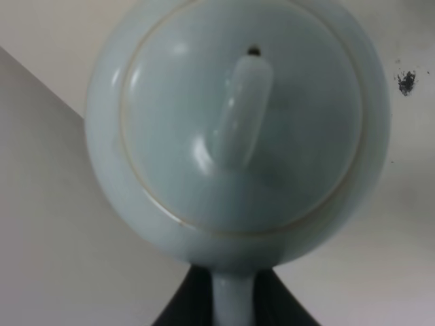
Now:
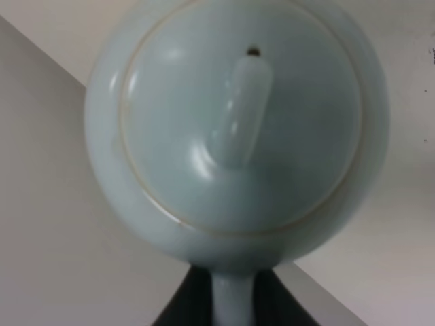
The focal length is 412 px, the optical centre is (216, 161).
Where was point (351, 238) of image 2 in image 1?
[324, 256]
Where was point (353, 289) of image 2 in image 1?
[326, 308]
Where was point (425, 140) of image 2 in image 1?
[392, 163]
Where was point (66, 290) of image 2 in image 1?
[37, 307]
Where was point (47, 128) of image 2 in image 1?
[24, 142]
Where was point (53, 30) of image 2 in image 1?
[34, 46]
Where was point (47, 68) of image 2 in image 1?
[26, 83]
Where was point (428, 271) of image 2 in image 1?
[397, 290]
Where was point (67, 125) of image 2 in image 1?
[45, 140]
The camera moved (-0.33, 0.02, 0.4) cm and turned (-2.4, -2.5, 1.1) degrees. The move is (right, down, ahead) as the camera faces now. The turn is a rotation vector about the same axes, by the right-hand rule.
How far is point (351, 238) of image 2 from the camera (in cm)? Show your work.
Match in image 1: (324, 256)
Lens distortion: small
With the camera's turn undone = (324, 256) rotated by (2.4, 2.5, -1.1) degrees = (344, 237)
Parallax in x = 344 - 351 = -7 px, too small to triangulate
Depth ≈ 27.1 cm
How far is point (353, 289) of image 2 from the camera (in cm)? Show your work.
Match in image 1: (326, 308)
Lens distortion: small
With the camera's turn undone = (326, 308) rotated by (2.4, 2.5, -1.1) degrees = (346, 288)
Parallax in x = 346 - 353 = -7 px, too small to triangulate
Depth ≈ 30.7 cm
